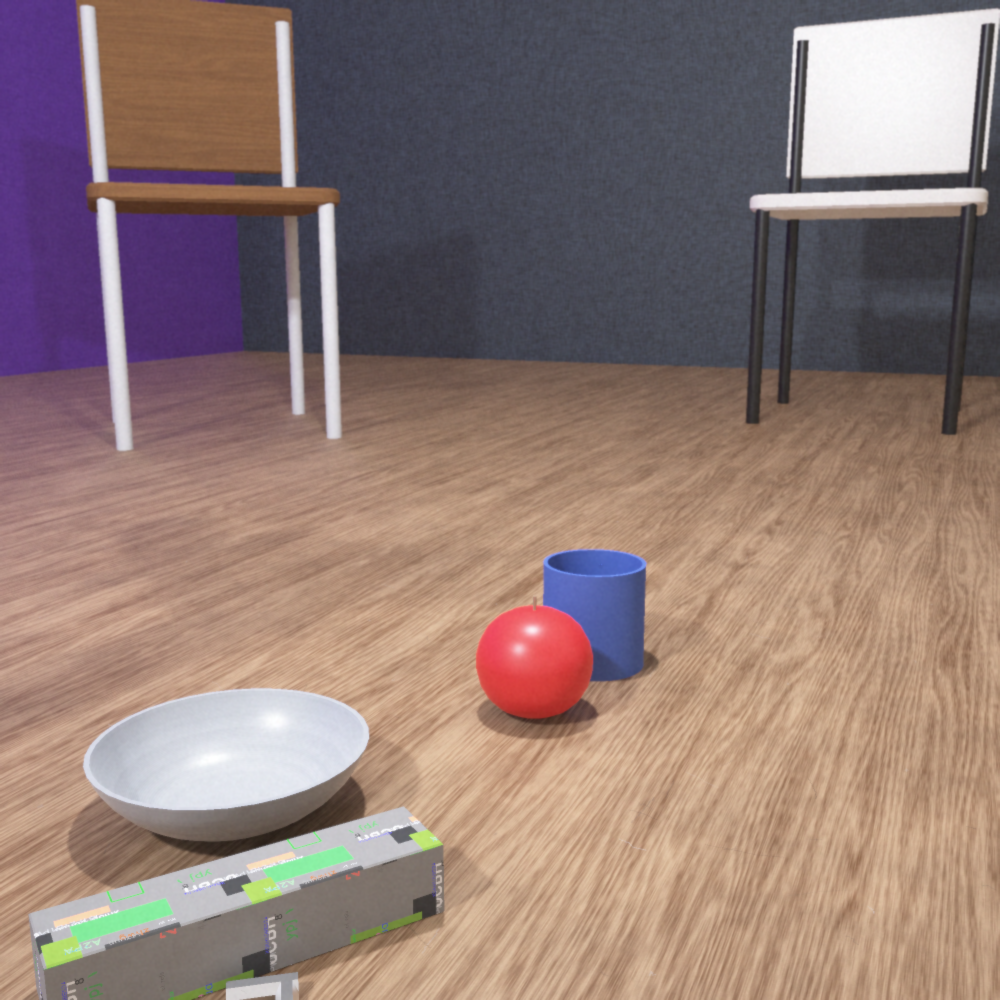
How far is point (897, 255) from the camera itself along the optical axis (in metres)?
3.221

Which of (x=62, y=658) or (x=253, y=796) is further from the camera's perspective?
(x=62, y=658)

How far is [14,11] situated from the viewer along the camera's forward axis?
3.167 meters

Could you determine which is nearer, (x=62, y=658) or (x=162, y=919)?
(x=162, y=919)

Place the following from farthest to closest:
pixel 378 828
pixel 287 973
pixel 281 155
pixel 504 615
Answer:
pixel 281 155
pixel 504 615
pixel 378 828
pixel 287 973

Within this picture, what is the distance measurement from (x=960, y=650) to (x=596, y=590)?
32.5 centimetres

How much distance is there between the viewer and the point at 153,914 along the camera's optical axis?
1.479 feet

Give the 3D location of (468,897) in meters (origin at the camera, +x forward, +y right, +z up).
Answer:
(0.528, -0.016, -0.200)

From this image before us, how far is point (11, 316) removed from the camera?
3250 millimetres

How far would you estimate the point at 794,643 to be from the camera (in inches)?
35.00

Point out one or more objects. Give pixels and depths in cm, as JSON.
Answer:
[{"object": "box", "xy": [240, 913], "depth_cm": 45.7}]

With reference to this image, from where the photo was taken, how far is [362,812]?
611 millimetres

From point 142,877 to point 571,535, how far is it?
2.550 feet

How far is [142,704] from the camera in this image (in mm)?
765

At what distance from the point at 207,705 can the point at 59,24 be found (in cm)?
333.8

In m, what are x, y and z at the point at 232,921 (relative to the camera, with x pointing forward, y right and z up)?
(0.456, -0.116, -0.183)

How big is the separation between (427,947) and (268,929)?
7.5 centimetres

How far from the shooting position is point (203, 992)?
17.90 inches
